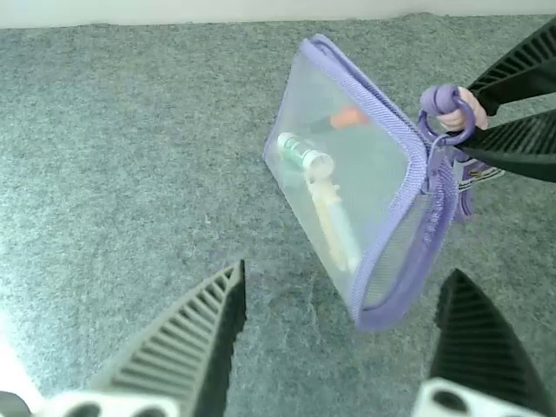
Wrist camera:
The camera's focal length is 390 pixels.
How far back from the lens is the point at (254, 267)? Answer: About 334 mm.
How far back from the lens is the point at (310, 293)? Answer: About 327 mm.
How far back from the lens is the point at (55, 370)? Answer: About 280 mm.
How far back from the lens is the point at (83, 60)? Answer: About 443 mm.
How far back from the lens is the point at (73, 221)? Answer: About 341 mm.
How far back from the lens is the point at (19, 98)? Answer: About 406 mm.
